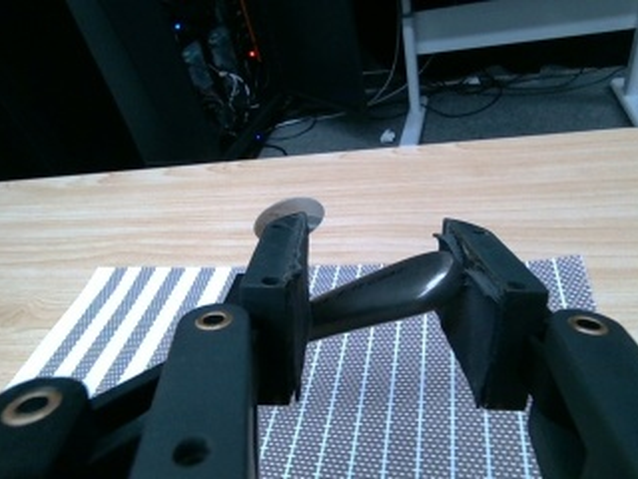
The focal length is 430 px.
the spot at pixel [254, 42] depth (from camera) - 1.80 m
the spot at pixel [0, 110] depth - 1.24 m
far object the spot at pixel [258, 216] vs the spot at pixel [493, 106] - the spot at pixel [493, 106]
